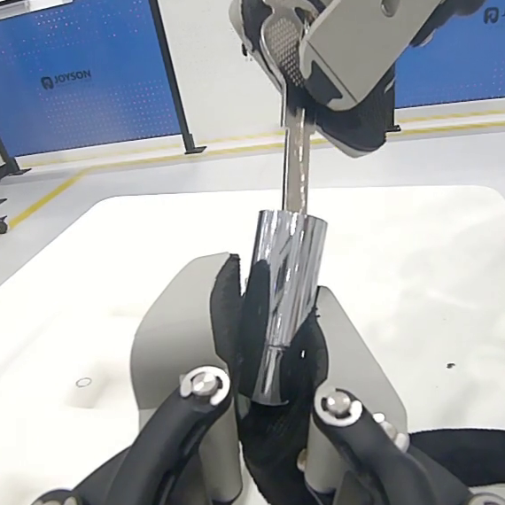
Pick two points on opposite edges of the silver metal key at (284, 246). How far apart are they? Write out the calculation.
Actual size: about 1.9 cm
Edges: (254, 242), (322, 252)
Size in the image = sqrt((322 - 254)^2 + (252 - 242)^2) = 69 px
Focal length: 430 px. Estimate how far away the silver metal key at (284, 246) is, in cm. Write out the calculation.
Distance from the camera = focal length * actual size / size in the image = 430 * 1.9 / 69 = 11.8 cm
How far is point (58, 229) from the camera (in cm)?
227.6
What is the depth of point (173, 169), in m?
2.87
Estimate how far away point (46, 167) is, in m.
3.39
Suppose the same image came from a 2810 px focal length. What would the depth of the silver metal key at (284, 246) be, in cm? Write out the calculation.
Distance from the camera = focal length * actual size / size in the image = 2810 * 1.9 / 69 = 77.4 cm
